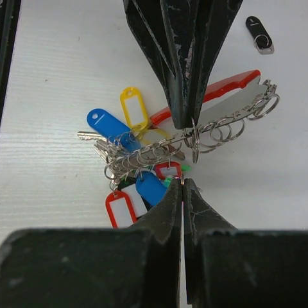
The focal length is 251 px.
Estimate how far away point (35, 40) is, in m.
0.251
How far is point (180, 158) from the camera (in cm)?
25.0
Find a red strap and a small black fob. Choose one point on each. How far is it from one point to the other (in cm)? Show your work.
Red strap: at (231, 85), depth ≈ 18.7 cm
Small black fob: at (258, 33), depth ≈ 31.4 cm
Gap across the image ≈ 11.6 cm
Depth gap = 31.4 - 18.7 = 12.7 cm
Total distance = √(gap across the image² + depth gap²) = √(11.6² + 12.7²) = 17.2 cm
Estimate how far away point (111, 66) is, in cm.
26.3
